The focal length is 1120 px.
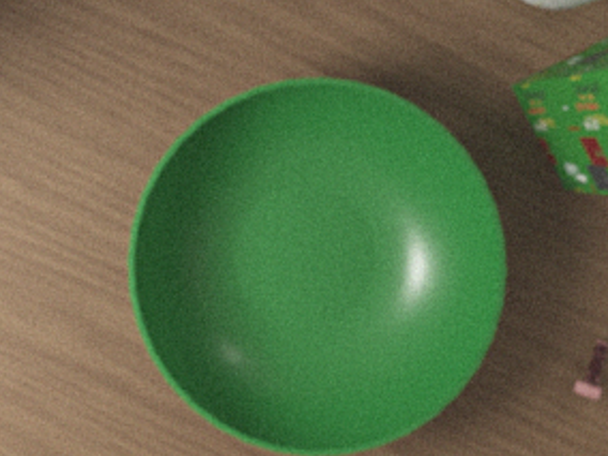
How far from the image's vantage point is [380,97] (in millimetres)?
577

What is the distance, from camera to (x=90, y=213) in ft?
2.021

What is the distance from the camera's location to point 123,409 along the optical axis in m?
0.626

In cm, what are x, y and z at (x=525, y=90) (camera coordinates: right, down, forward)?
(11.7, -7.4, 61.8)

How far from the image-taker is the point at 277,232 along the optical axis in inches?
24.59

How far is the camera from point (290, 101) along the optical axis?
0.590 m

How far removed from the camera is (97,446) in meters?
0.626

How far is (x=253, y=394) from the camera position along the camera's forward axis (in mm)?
609

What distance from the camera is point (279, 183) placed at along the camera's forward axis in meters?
0.622

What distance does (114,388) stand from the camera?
625 mm
